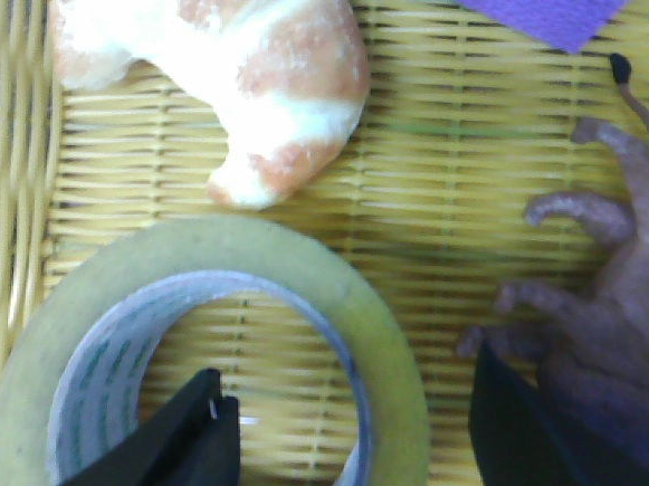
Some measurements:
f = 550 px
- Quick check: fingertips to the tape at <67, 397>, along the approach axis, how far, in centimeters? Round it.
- 2 cm
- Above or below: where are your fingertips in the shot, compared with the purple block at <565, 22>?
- below
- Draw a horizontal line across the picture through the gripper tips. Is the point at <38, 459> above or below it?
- below
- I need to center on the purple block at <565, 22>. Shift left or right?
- right
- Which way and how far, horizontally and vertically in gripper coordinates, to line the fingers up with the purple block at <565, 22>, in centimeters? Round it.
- right: 7 cm and up: 8 cm
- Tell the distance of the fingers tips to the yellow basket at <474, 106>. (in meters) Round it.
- 0.12 m
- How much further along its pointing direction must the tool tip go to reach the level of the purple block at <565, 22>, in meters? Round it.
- 0.09 m
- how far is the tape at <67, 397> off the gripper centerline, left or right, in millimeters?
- left: 74 mm
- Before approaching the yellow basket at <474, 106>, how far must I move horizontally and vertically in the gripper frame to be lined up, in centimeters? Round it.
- right: 4 cm and up: 5 cm
